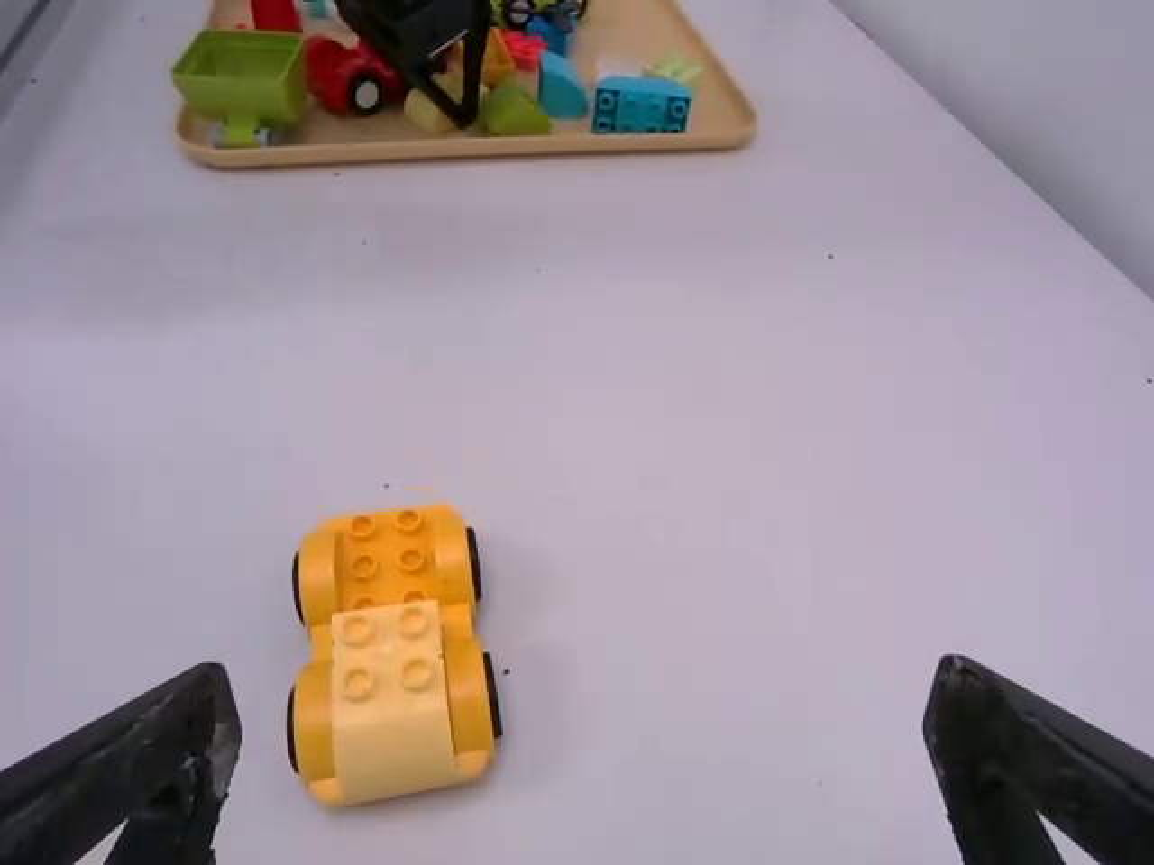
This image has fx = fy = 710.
Across, is the paler yellow block near (393, 716) bigger than 0.1 m? Format: JSON
Answer:
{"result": false}
what is distance of the black wheel near (491, 680) to the camera
In metres, please. Format: JSON
Answer:
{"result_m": 0.216}
Estimate depth: the paler yellow block near (393, 716). In metres, please. Format: JSON
Answer:
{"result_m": 0.195}
